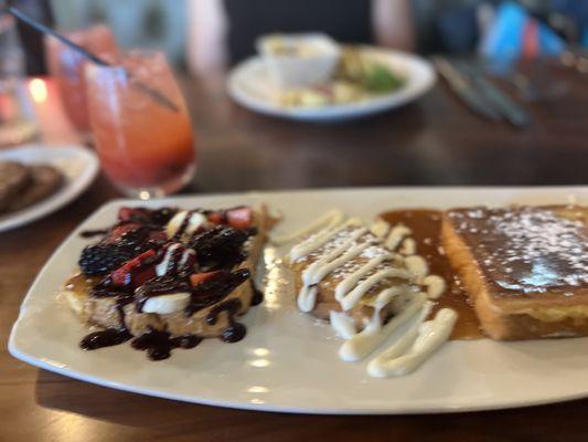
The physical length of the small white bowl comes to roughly 8.6 centimetres.
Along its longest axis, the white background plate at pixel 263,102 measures 23.2 centimetres.
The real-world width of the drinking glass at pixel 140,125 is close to 8.6 centimetres.
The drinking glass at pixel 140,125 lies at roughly 73.4 centimetres from the camera.
